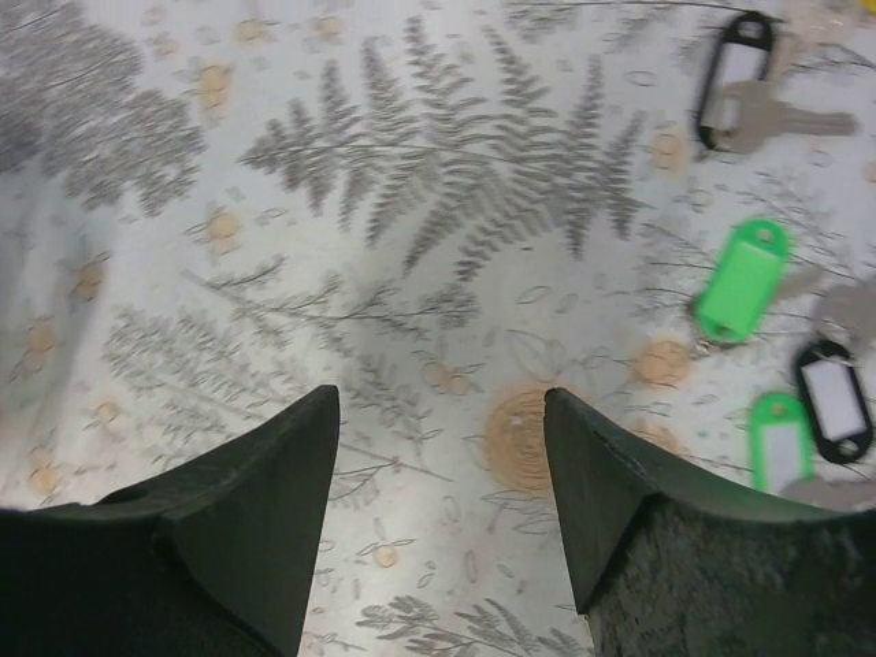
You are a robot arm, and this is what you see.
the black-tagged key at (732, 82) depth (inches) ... 7.6
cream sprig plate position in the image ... Not in the image
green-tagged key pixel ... (741, 281)
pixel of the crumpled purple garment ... Not in this picture
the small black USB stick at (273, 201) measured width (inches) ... No small black USB stick in this image
